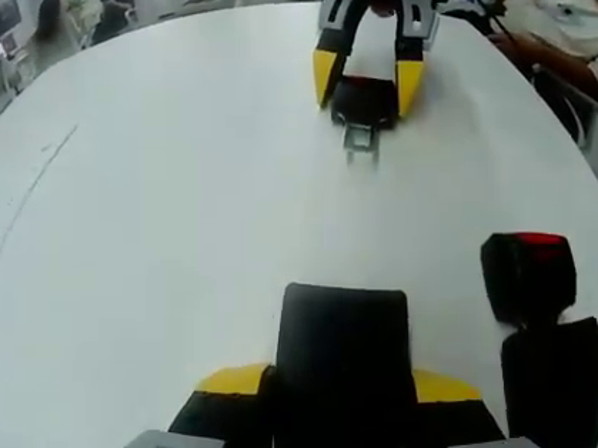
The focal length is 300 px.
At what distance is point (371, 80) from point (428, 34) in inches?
2.50

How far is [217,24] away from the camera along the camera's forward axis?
469mm

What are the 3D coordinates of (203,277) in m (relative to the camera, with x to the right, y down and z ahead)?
(-0.053, 0.029, 0.157)

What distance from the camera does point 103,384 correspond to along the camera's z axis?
121 mm

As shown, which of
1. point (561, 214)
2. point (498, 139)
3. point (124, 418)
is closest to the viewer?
point (124, 418)

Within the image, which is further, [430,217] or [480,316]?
[430,217]

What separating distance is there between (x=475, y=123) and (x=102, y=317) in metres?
0.33

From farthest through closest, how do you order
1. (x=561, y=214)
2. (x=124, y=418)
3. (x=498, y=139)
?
(x=498, y=139), (x=561, y=214), (x=124, y=418)

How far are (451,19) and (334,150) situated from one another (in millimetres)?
549

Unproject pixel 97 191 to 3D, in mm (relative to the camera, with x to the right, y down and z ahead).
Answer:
(-166, -26, 206)

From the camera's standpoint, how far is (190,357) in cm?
13.1

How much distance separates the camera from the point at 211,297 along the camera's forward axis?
0.15 meters

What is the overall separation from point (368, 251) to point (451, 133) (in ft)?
0.46

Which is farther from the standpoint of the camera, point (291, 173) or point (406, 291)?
point (291, 173)

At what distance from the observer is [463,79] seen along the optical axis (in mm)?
285

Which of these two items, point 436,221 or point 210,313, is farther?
point 436,221

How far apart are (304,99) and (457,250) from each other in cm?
18.5

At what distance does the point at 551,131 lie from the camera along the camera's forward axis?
0.744ft

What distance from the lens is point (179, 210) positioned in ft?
0.61

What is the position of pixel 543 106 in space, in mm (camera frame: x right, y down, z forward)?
(293, -148, 258)

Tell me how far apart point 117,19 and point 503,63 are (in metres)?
3.75

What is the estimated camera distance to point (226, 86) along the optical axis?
28.6 cm

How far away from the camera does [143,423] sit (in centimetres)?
11.0
